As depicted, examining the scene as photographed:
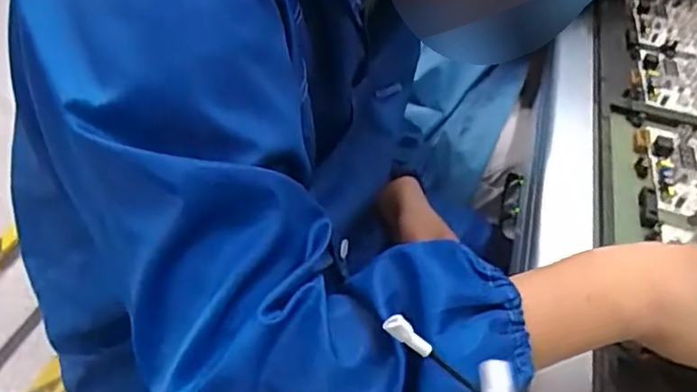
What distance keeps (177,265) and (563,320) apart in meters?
0.23

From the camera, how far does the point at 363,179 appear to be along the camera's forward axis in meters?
0.65

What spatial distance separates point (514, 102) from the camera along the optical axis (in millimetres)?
919

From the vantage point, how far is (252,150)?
0.35m

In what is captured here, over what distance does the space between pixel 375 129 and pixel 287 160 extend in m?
0.29

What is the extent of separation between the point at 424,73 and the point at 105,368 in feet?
1.94

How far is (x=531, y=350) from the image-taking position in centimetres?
34.5

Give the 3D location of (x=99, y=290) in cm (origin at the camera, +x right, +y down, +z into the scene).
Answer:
(-23.0, 8.7, 54.3)

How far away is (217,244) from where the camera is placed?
340mm

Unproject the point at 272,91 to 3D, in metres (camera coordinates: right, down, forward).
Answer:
(-0.047, -0.065, 0.368)

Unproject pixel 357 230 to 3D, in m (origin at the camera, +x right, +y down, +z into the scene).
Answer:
(0.010, 0.038, 0.638)

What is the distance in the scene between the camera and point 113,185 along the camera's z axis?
351 millimetres

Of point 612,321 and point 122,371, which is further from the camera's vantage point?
point 122,371

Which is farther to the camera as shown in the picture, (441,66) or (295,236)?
(441,66)

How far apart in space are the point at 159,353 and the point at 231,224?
100 mm

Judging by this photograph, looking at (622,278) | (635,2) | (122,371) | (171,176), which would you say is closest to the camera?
(171,176)

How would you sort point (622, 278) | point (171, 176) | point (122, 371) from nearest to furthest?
point (171, 176)
point (622, 278)
point (122, 371)

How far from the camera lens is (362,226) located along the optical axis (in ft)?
2.11

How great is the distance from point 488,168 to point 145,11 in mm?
629

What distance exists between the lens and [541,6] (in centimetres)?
57.4

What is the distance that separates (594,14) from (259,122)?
66.1cm

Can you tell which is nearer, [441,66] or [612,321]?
[612,321]

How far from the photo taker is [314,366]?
32.6 centimetres
